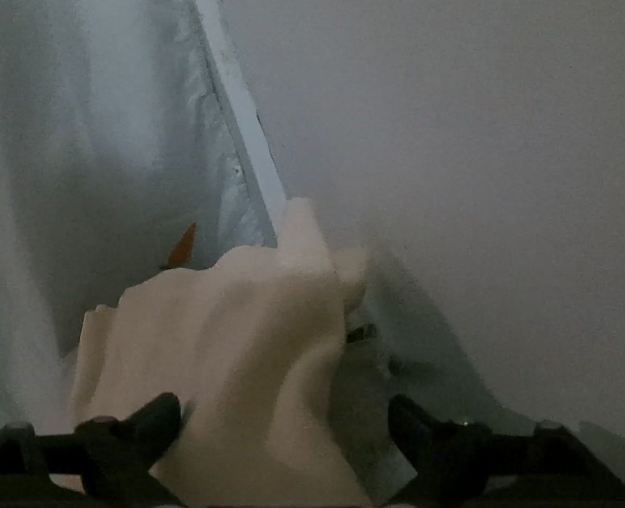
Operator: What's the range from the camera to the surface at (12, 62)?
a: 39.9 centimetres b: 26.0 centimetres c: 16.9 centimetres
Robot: b
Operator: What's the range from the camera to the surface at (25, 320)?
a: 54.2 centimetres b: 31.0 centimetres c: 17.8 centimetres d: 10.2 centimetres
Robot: b
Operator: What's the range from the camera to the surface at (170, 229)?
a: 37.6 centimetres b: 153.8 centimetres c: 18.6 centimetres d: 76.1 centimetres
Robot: a
